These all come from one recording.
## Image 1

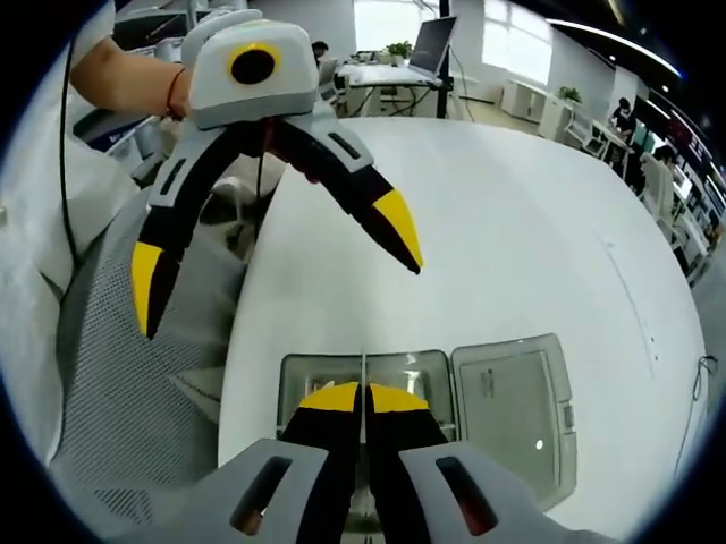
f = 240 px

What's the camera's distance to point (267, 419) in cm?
16.7

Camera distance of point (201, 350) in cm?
19.3

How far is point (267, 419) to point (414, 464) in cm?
17.0

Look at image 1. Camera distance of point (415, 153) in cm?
40.7

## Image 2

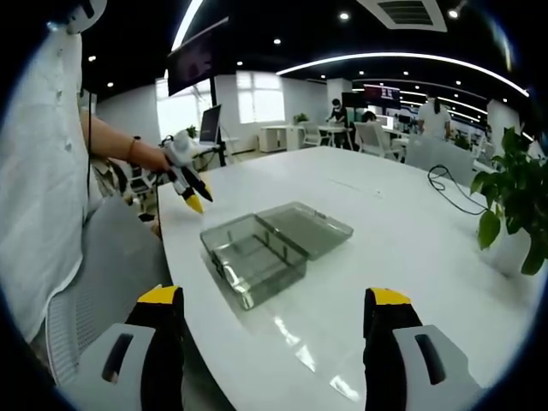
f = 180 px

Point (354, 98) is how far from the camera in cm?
301.0

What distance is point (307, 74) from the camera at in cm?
474.7

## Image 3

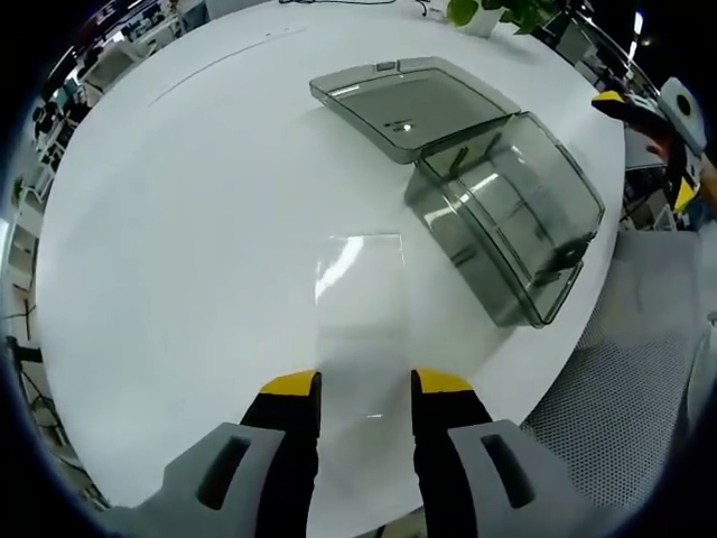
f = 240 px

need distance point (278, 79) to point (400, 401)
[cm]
31.8

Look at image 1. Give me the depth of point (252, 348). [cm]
20.7

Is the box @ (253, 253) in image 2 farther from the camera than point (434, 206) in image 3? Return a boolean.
true

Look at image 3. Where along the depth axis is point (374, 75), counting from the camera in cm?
16.1

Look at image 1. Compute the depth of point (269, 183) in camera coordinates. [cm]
85.4

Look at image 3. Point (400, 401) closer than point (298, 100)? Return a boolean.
true

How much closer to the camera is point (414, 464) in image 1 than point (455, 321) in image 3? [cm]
8.8

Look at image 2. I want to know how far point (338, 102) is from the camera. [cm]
369.4

